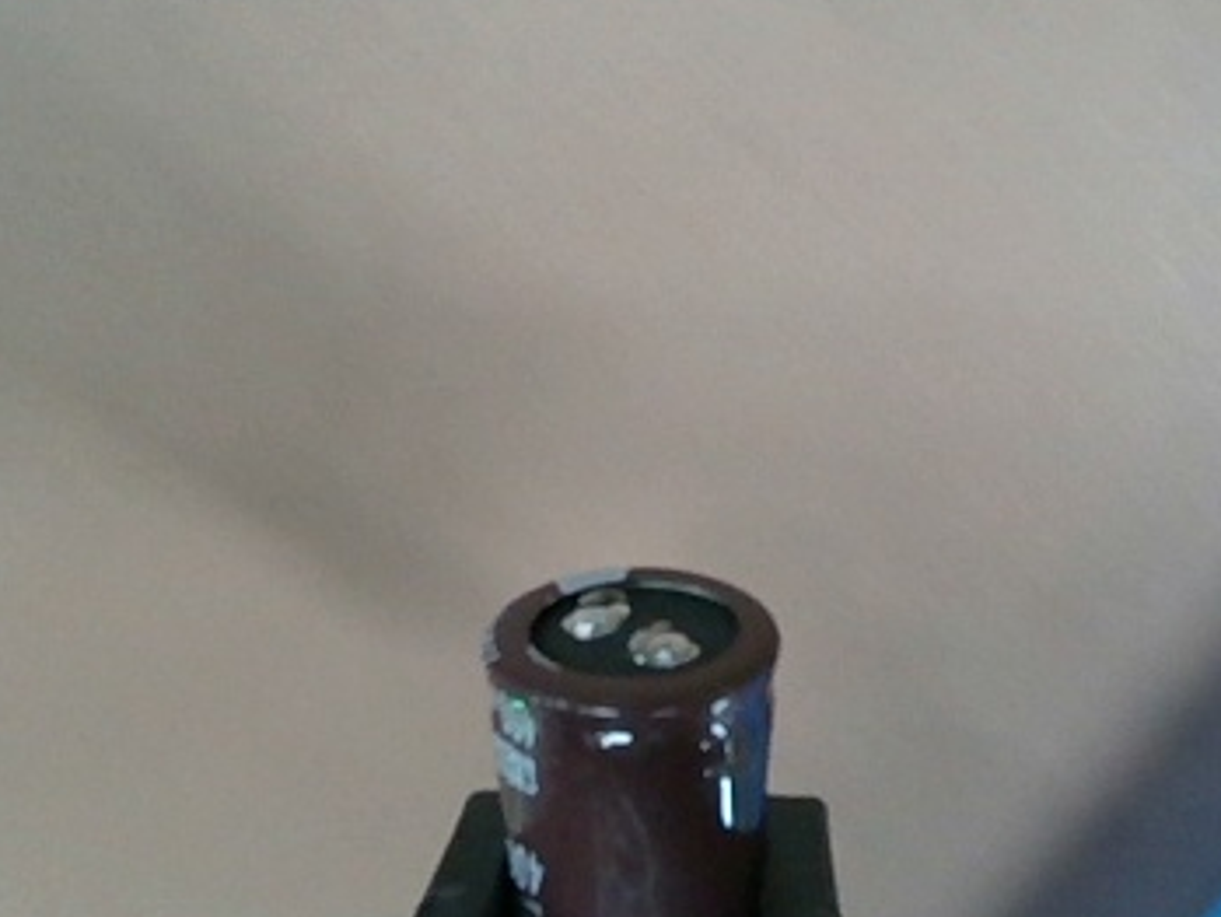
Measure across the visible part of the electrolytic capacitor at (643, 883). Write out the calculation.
True span ≈ 2.5 cm
Opposite edges: (512, 883), (764, 883)
Apparent span = 764 - 512 = 252 px
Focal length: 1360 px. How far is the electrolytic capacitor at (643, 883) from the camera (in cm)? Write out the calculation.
Distance from the camera = focal length * true span / apparent span = 1360 * 2.5 / 252 = 13.5 cm
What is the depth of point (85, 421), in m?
0.243
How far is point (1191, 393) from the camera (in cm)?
23.4
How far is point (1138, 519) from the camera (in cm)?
24.0
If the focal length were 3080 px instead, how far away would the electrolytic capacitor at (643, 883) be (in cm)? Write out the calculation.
Distance from the camera = focal length * true span / apparent span = 3080 * 2.5 / 252 = 30.6 cm
